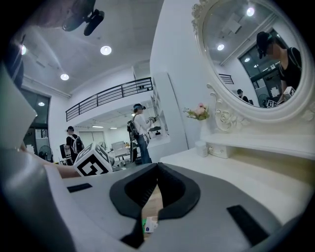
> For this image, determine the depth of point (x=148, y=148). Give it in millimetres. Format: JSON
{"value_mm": 1023}
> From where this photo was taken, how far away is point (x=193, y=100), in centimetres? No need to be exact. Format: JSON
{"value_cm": 65}
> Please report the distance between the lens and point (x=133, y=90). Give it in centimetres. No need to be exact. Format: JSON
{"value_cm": 329}
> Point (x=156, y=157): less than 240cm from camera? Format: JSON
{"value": true}
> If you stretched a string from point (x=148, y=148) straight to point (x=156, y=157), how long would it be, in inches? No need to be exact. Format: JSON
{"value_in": 7}
